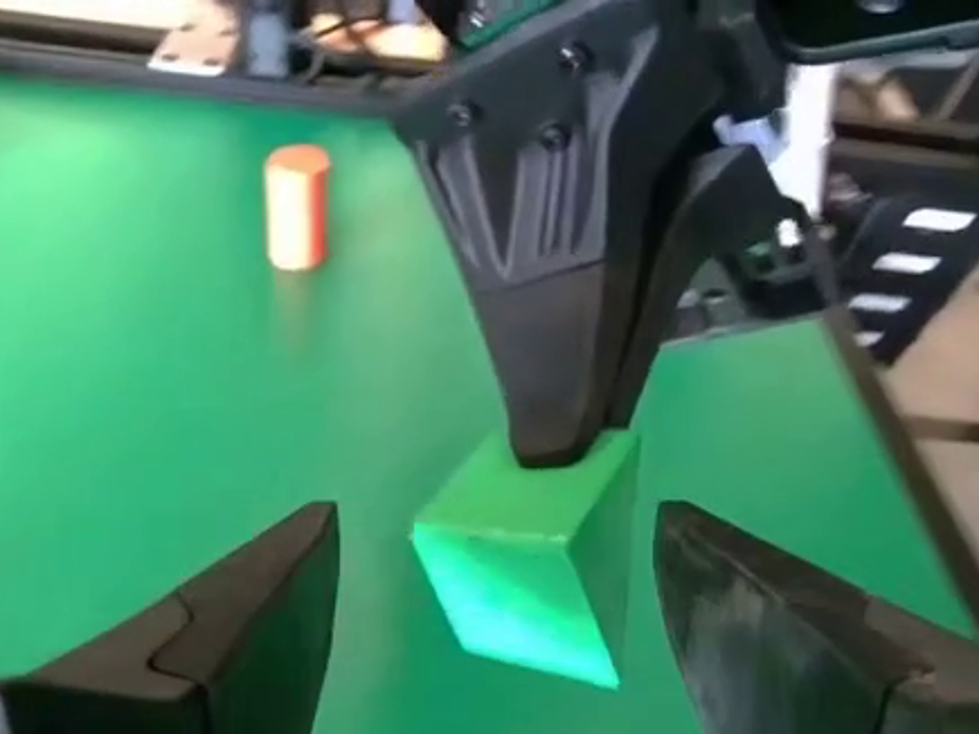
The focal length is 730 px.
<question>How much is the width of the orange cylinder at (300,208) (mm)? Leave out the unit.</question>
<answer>32</answer>
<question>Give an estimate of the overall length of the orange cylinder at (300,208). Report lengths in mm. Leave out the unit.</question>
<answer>67</answer>
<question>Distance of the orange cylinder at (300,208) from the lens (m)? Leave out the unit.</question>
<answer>0.384</answer>
